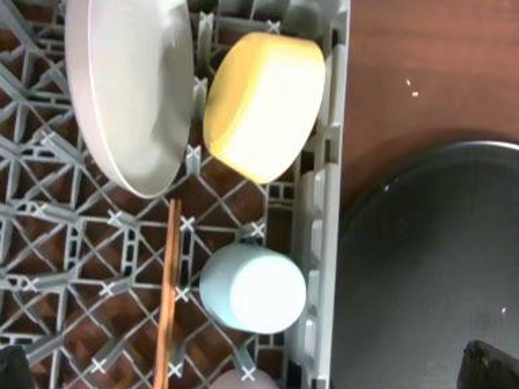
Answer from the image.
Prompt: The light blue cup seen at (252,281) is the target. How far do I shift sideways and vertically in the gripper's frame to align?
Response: It's 3 millimetres to the right and 110 millimetres down in the gripper's frame.

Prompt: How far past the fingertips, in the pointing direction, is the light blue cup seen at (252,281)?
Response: 189 millimetres in the pointing direction.

